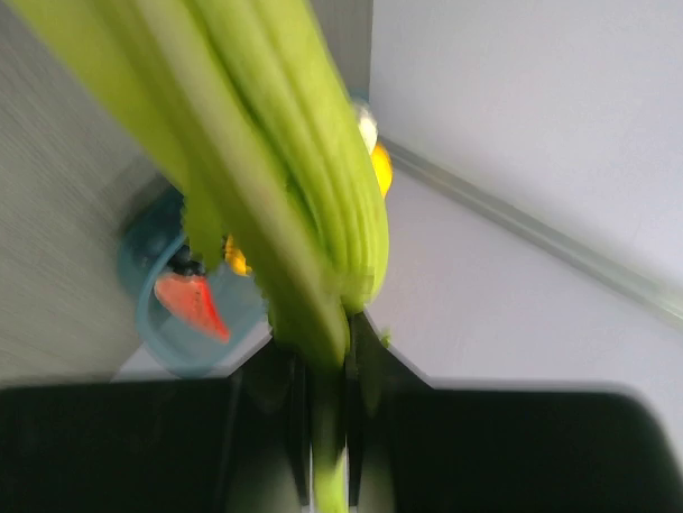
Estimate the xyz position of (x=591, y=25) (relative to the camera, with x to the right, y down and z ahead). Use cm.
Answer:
(24.4, -22.5, 42.5)

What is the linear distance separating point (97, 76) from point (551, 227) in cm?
67.8

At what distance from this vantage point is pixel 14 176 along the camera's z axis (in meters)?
0.299

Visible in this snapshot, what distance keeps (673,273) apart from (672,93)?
0.883 ft

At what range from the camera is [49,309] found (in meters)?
0.388

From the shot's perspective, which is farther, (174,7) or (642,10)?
(642,10)

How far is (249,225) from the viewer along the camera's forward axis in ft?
0.262

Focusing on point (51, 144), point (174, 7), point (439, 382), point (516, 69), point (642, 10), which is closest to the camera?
point (174, 7)

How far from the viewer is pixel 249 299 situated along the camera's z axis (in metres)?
0.593

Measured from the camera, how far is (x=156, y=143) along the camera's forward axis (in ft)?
0.259

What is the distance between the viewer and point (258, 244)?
0.269 feet

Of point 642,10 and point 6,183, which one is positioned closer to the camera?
point 6,183

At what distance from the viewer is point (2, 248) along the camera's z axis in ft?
1.050

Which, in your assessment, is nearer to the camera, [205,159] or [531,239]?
[205,159]

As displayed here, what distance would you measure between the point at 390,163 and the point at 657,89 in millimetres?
376

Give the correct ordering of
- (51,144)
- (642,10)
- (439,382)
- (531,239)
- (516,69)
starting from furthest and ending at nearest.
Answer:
(531,239), (439,382), (516,69), (642,10), (51,144)

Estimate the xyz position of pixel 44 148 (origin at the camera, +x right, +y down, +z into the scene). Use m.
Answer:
(-0.210, -0.076, 0.306)

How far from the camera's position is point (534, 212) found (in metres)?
0.658

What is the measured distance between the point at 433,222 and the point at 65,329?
19.76 inches

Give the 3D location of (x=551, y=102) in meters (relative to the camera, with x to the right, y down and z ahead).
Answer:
(0.245, -0.179, 0.511)

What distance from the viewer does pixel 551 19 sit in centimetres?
44.4

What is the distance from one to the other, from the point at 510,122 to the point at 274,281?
22.09 inches
